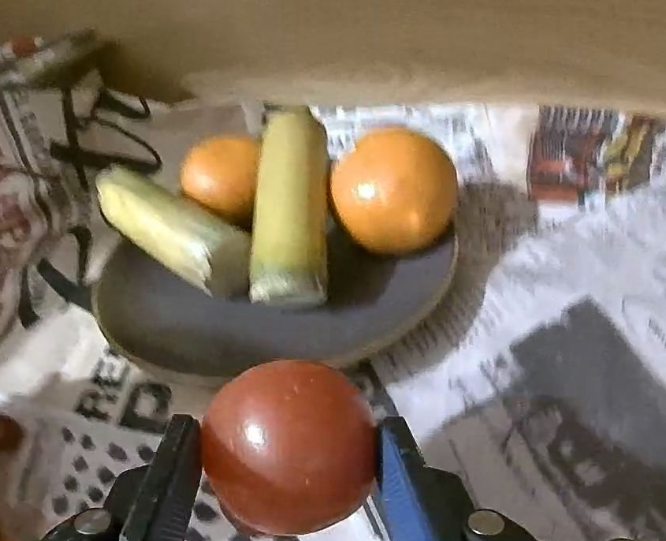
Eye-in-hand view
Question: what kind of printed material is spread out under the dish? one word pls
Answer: Newspaper

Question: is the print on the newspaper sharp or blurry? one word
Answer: Blurry

Question: Distance of the grey plate at x=180, y=326 from the lens? A rough figure will do.
Answer: Somewhere near 235 millimeters.

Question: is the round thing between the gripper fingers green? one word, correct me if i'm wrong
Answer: Red

